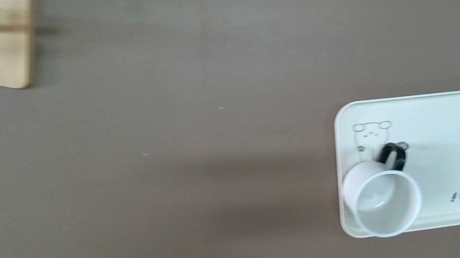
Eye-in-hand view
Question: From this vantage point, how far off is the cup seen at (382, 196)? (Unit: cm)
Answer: 53.5 centimetres.

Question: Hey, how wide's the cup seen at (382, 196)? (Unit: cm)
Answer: 9.1 centimetres.

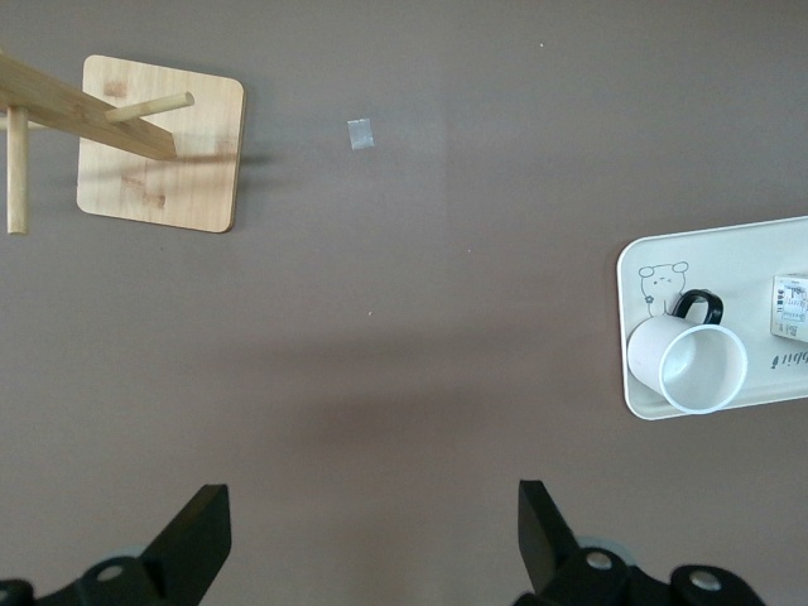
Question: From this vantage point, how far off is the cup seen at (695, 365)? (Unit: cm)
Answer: 57.6 centimetres.

